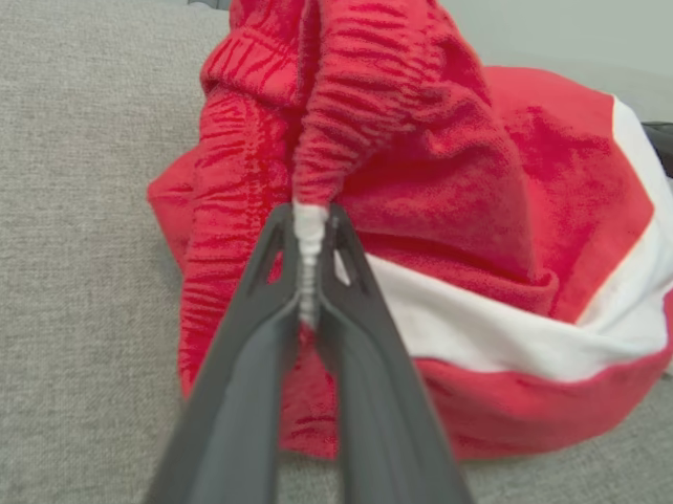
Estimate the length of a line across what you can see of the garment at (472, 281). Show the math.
Real size ≈ 13.1 cm
Edges: (199, 130), (653, 382)
Size in the image = √((653 − 199)² + (382 − 130)²) = 519 px
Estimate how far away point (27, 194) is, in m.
0.16
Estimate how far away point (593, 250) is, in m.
0.13
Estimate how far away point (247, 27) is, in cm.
13.3
